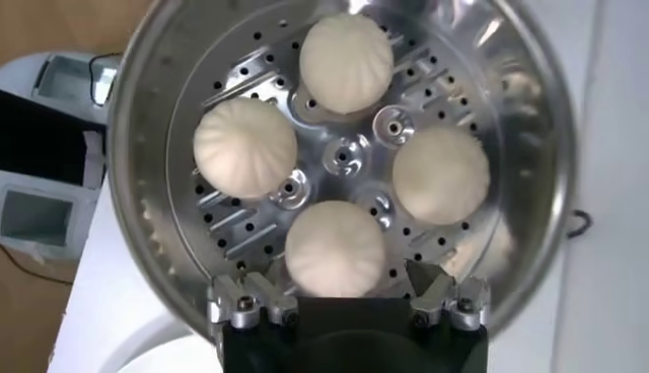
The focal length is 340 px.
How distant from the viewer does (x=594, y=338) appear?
0.416 m

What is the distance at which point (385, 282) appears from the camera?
27.7 centimetres

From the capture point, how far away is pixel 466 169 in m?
0.239

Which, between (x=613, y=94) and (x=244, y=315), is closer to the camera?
(x=244, y=315)

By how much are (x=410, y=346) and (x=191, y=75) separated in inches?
9.82

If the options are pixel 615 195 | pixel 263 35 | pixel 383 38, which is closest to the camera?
pixel 383 38

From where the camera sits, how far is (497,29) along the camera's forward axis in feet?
0.787

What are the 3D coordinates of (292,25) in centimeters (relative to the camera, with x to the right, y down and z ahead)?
(-3.1, -14.1, 28.6)

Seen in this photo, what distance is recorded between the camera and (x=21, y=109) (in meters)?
0.727

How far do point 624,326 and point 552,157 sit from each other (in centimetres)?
36.1

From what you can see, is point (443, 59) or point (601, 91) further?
point (601, 91)

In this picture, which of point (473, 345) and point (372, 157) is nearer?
point (473, 345)

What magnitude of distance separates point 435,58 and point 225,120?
18.8 cm

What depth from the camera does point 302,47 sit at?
0.259m

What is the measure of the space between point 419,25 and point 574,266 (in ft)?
1.192

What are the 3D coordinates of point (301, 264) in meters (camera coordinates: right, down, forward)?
(-0.019, 0.052, 0.236)

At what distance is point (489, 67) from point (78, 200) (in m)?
1.008

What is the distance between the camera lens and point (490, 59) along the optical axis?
0.846 ft

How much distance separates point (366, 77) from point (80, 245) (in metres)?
0.979

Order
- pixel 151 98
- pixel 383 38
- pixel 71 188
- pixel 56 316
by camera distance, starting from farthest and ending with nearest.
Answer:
pixel 56 316 → pixel 71 188 → pixel 383 38 → pixel 151 98

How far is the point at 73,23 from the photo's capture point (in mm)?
1163

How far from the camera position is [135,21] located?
1176 millimetres

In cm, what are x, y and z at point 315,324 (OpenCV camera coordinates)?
(-0.5, 5.9, 14.7)
